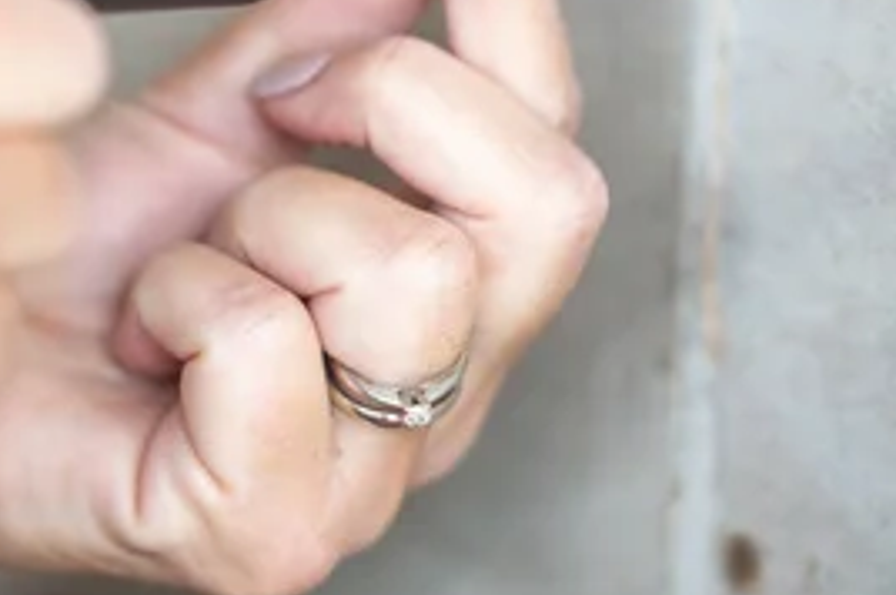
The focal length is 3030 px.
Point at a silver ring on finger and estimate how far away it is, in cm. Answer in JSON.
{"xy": [396, 396], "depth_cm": 50.8}
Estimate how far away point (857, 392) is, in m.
0.533
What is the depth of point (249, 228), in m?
0.518
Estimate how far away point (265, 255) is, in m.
0.515
